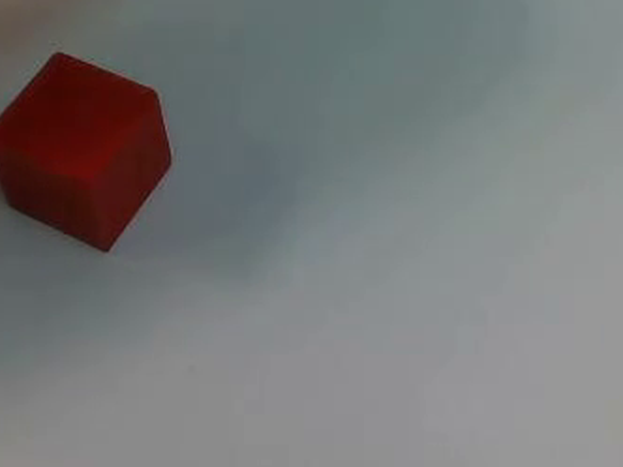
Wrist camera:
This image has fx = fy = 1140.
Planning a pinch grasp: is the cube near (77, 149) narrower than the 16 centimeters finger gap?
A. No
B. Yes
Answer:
B
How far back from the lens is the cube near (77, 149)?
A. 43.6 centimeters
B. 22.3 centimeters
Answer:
A
